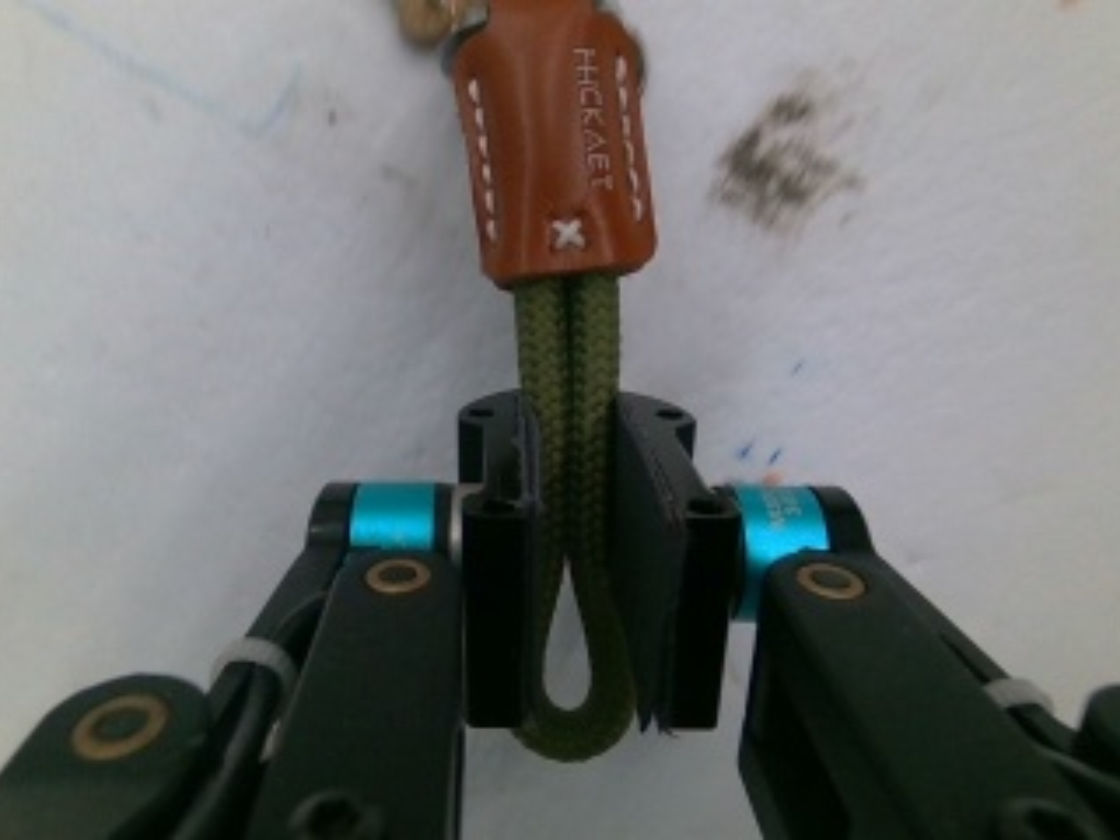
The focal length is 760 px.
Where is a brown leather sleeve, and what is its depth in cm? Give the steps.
Location: (544, 71)
Edge pixels: (466, 146), (643, 131)
Apparent size = √((643 - 466)² + (146 - 131)²) = 178 px
Physical size ≈ 2.2 cm
Distance = focal length × physical size / apparent size = 760 × 2.2 / 178 = 9.4 cm
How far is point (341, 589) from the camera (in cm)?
6.7
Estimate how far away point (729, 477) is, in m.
0.124
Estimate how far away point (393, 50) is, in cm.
12.6
